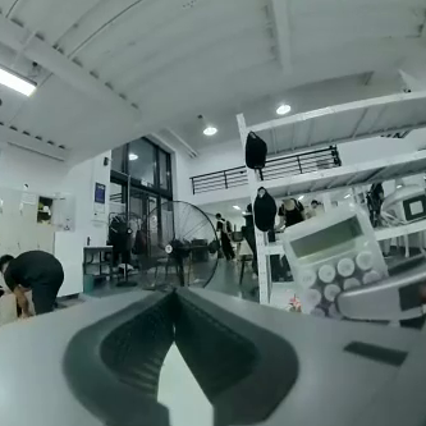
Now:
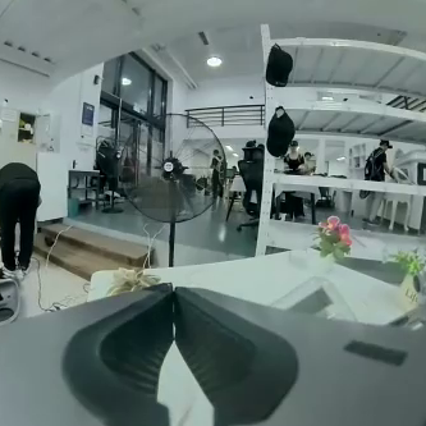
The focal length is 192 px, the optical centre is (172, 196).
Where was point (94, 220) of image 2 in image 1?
[108, 295]
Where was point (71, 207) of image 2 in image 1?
[86, 283]
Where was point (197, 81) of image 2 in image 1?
[197, 150]
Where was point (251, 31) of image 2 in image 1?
[237, 99]
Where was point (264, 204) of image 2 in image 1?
[261, 274]
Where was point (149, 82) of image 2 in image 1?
[153, 156]
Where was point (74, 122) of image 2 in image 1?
[88, 201]
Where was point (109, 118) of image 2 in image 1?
[119, 193]
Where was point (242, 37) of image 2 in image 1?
[231, 107]
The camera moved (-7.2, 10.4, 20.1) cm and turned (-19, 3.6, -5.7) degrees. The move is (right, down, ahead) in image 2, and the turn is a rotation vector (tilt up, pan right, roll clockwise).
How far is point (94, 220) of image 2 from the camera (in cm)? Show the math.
Same point in image 1: (108, 295)
Lens distortion: too large to triangulate
Depth by eye ≈ 278.2 cm
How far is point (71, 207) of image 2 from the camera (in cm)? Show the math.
Same point in image 1: (86, 283)
Lens distortion: too large to triangulate
Depth by eye ≈ 285.1 cm
